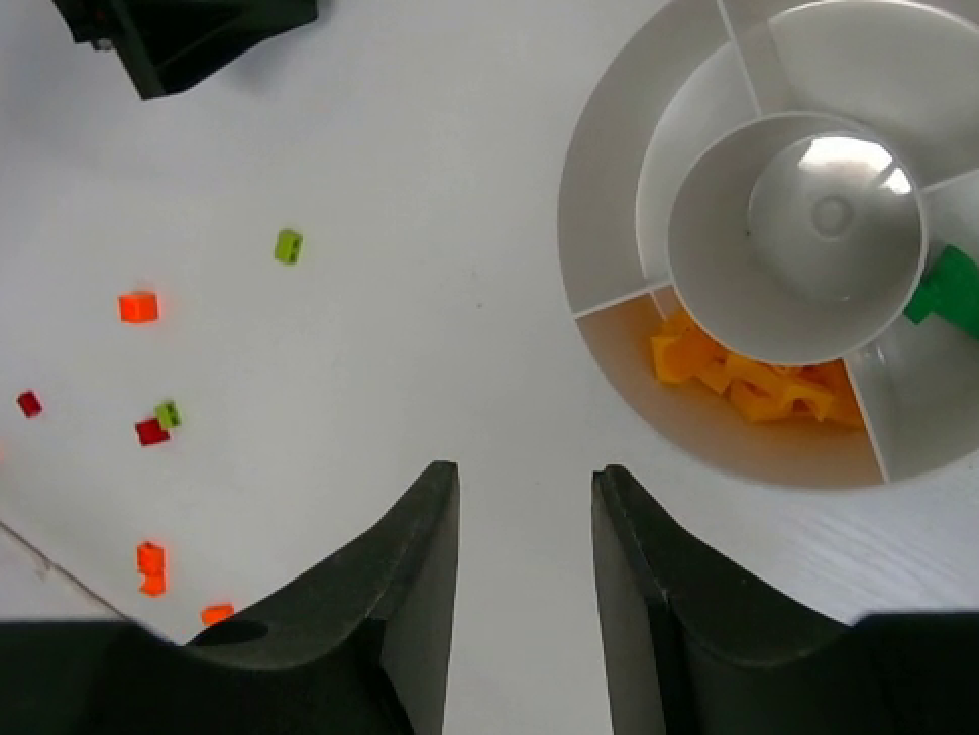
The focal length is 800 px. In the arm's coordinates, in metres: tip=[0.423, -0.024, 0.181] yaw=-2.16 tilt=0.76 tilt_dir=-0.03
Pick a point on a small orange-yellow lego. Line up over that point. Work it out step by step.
Small orange-yellow lego: at (770, 394)
Going straight down, the gripper lands at: (710, 343)
Error right in the image ≈ 0.020 m
Error up in the image ≈ -0.017 m
Image right, in the arm's axes = (cos(yaw), sin(yaw)) = (cos(-2.16), sin(-2.16)) = (-0.556, -0.831)
Image up, in the arm's axes = (-sin(yaw), cos(yaw)) = (0.831, -0.556)
Move = error right · image right + error up · image up = 0.020 · (-0.556, -0.831) + (-0.017) · (0.831, -0.556) = (-0.025, -0.007) m
New position = tip + move = (0.423, -0.024) + (-0.025, -0.007) = (0.398, -0.031) m
Distance to move = √((-0.025)² + (-0.007)²) = 0.026 m
Lined up before moving (within 0.02 m)? 0.026 ≥ 0.02, so no
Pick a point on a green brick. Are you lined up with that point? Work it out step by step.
Green brick: at (289, 239)
Going straight down, the gripper lands at: (710, 343)
Error right in the image ≈ -0.234 m
Error up in the image ≈ 0.026 m
Image right, in the arm's axes = (cos(yaw), sin(yaw)) = (cos(-2.16), sin(-2.16)) = (-0.556, -0.831)
Image up, in the arm's axes = (-sin(yaw), cos(yaw)) = (0.831, -0.556)
Move = error right · image right + error up · image up = -0.234 · (-0.556, -0.831) + 0.026 · (0.831, -0.556) = (0.152, 0.180) m
New position = tip + move = (0.423, -0.024) + (0.152, 0.180) = (0.575, 0.156) m
Distance to move = √(0.152² + 0.180²) = 0.236 m
Lined up (within 0.02 m)? 0.236 ≥ 0.02, so no
